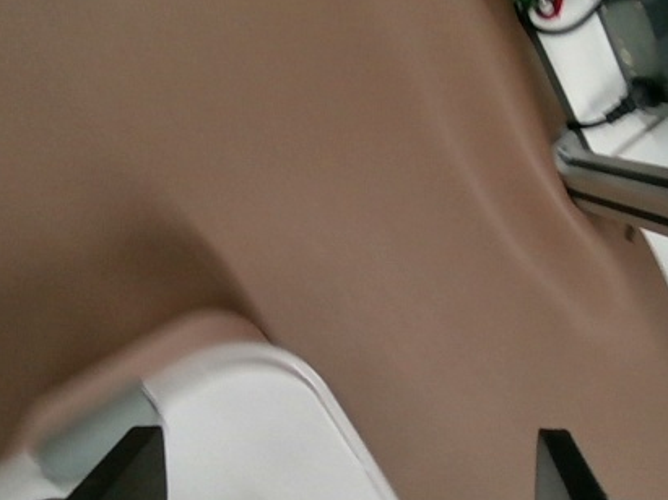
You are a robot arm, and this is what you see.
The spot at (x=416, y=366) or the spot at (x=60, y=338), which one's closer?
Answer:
the spot at (x=60, y=338)
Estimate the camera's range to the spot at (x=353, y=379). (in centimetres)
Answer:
~57.8 cm
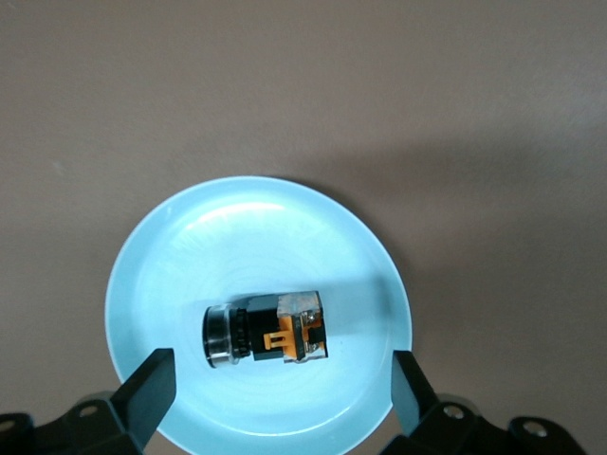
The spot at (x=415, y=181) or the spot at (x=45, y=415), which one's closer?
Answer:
the spot at (x=415, y=181)
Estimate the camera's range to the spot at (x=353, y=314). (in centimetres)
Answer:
~22.1 cm
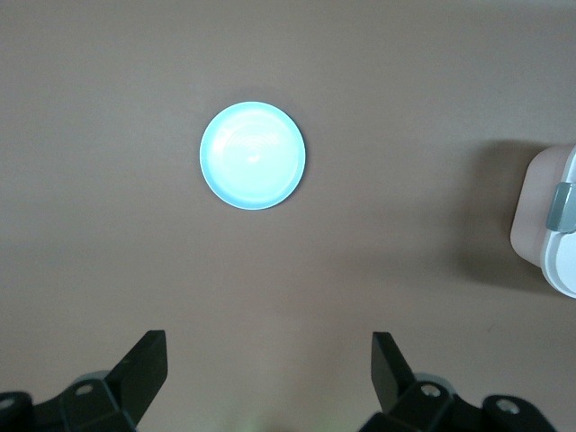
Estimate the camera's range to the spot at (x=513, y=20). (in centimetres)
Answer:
~56.3 cm
